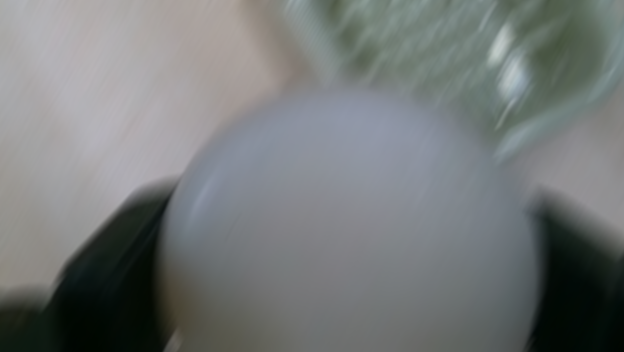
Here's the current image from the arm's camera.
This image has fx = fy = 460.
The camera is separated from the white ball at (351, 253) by 72 mm.
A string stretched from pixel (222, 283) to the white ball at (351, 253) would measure 21 mm.
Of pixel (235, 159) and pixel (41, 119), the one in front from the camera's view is pixel (235, 159).
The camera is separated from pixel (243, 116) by 77 mm.
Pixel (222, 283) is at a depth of 74 mm.
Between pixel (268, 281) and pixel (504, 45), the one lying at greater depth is pixel (504, 45).
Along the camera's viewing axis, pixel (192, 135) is 179 mm out.
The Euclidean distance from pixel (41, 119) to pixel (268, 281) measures 154 mm.
